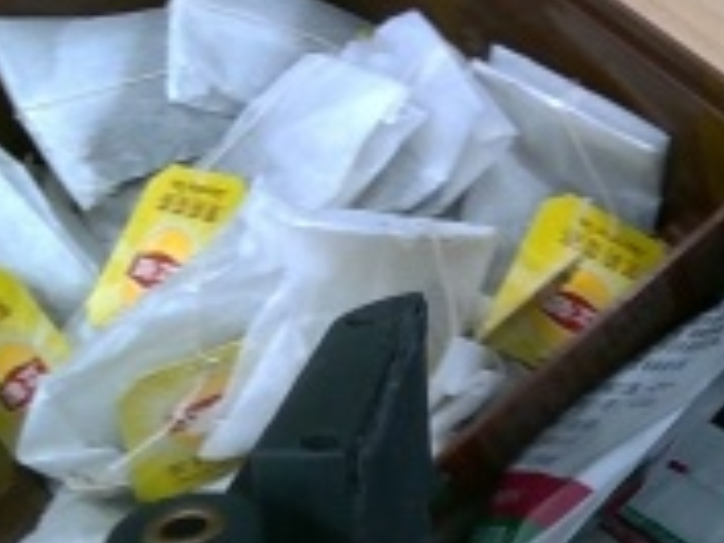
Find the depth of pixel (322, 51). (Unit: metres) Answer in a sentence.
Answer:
Pixel (322, 51) sits 0.196 metres from the camera.
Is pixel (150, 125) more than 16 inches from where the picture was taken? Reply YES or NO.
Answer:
NO
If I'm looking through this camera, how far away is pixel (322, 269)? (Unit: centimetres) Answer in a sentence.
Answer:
The distance between the lens and pixel (322, 269) is 14.4 centimetres.
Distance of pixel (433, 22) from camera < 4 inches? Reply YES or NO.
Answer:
NO
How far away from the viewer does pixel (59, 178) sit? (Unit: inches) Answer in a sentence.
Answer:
Seen from the camera, pixel (59, 178) lies at a depth of 7.0 inches.
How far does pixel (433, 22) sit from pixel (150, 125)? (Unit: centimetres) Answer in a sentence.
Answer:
In the real scene, pixel (150, 125) and pixel (433, 22) are separated by 6.1 centimetres, point to point.
